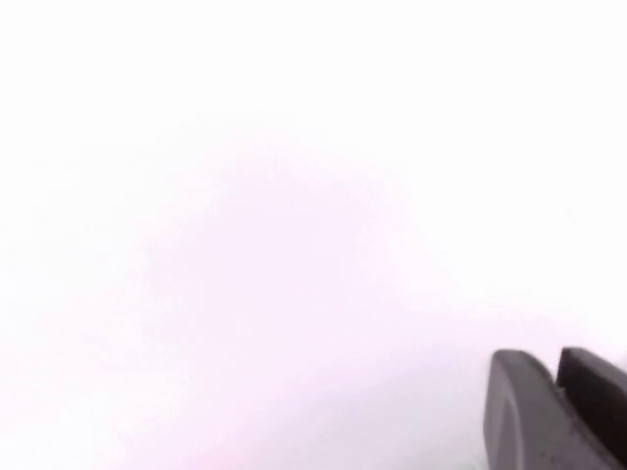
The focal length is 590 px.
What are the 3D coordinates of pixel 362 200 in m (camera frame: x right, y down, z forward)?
(0.039, -0.032, 0.435)

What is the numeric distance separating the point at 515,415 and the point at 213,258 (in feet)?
1.129

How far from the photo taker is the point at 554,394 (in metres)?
0.092

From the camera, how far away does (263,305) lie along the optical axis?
422mm

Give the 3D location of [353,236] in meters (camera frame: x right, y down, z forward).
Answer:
(0.032, -0.005, 0.433)

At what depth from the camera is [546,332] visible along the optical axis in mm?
532

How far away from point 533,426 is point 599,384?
0.79 inches

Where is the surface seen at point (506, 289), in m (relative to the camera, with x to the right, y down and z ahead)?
(0.163, 0.039, 0.494)

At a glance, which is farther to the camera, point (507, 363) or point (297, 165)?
point (297, 165)

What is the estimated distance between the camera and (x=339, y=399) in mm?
456

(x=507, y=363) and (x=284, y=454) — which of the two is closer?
(x=507, y=363)

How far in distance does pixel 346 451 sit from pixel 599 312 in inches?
10.63

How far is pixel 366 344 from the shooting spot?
44.8 cm

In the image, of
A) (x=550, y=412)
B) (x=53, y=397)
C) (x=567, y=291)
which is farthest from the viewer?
(x=567, y=291)

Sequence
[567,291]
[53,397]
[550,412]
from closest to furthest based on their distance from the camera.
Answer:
[550,412] < [53,397] < [567,291]

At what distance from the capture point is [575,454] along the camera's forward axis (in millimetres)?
75

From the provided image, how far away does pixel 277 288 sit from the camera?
0.424 metres

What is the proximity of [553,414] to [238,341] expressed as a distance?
35.0 cm

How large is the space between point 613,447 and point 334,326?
349mm

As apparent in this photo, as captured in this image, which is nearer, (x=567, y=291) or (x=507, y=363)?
(x=507, y=363)

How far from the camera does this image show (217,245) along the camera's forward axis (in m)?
0.418

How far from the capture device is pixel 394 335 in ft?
1.497

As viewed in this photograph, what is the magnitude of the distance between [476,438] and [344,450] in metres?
0.139
